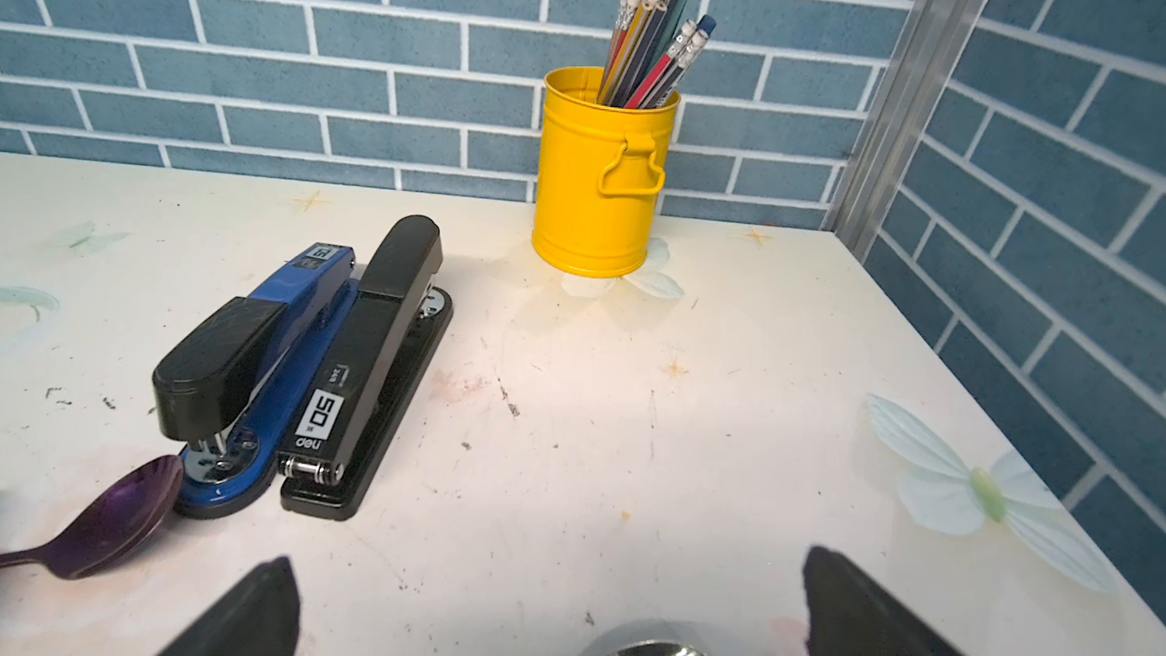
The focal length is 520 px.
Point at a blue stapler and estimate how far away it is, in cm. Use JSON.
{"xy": [288, 384], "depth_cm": 26.3}
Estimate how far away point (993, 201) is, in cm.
36.5
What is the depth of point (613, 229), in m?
0.365
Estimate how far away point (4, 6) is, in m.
0.432
